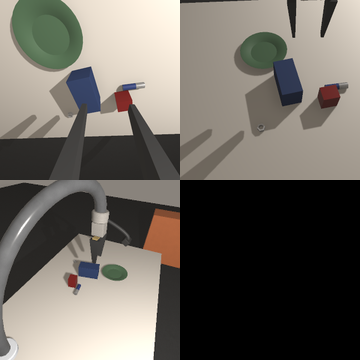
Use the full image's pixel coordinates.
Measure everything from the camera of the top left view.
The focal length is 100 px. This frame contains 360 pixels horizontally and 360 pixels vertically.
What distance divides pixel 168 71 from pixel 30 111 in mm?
478

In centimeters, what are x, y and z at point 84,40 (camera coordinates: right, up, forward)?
(-1.1, 11.9, 25.2)

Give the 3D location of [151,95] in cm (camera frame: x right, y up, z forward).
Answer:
(20.7, -1.8, 32.5)

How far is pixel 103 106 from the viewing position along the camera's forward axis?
0.368 metres

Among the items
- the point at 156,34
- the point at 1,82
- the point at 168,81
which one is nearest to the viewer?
the point at 156,34

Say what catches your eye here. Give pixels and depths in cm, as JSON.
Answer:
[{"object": "block", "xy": [84, 89], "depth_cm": 25.2}, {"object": "battery", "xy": [133, 86], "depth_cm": 29.2}, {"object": "plate", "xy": [47, 32], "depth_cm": 24.7}, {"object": "nut", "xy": [69, 114], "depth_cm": 39.9}]

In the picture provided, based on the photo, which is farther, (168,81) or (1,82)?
(1,82)

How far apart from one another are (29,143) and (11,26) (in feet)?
6.717

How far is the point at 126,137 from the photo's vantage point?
5.301ft

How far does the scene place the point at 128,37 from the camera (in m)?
0.239

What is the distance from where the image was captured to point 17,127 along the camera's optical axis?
1.516ft

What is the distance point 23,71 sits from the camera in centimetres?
31.3

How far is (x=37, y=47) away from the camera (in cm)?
26.6

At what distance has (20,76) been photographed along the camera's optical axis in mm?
323

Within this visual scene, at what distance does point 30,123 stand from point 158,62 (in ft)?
1.657

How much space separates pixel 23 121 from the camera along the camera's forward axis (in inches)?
17.30

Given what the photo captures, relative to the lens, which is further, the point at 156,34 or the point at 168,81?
the point at 168,81

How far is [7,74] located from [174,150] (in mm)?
2606
